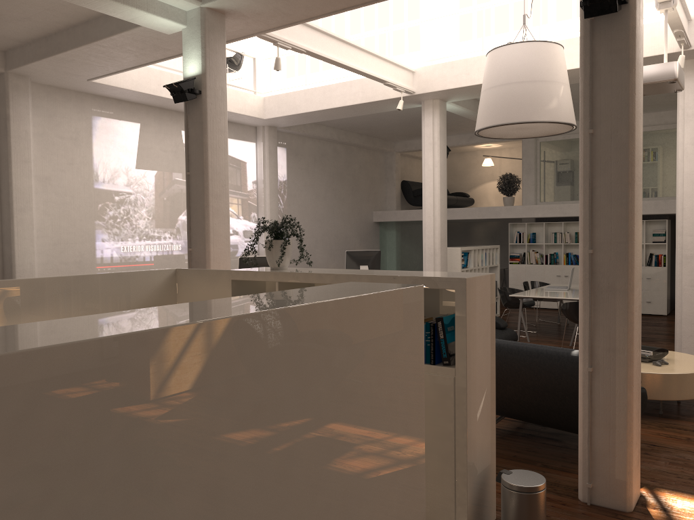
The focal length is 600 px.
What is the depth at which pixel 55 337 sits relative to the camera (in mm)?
1880

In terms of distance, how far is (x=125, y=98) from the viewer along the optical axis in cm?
1199

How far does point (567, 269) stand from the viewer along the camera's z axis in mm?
16822

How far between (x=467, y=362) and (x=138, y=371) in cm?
271

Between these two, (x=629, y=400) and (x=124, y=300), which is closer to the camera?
(x=629, y=400)

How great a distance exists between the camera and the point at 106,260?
468 inches

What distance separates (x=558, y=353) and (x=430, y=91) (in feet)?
24.3

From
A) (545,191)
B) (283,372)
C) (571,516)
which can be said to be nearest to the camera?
(283,372)

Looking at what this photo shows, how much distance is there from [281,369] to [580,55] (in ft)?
12.3

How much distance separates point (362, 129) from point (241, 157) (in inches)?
174

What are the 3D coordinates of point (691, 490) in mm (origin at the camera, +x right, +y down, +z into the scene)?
(2940, 1969, 5128)

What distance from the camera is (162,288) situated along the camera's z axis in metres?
5.76

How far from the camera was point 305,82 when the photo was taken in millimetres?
13549

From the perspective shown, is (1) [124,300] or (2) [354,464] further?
(1) [124,300]

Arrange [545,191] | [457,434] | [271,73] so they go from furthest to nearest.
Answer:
[545,191] → [271,73] → [457,434]

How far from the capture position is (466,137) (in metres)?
18.9

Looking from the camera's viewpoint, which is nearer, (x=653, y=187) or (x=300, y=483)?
(x=300, y=483)

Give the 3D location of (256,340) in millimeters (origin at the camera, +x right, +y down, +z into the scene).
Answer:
(-368, 329, 2445)

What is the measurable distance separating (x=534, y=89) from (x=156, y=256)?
8.52 metres

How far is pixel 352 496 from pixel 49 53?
8.82 meters

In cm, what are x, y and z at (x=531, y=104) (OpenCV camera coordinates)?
(239, -202, 782)

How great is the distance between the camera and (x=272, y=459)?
99.9 inches

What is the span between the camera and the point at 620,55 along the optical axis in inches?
182
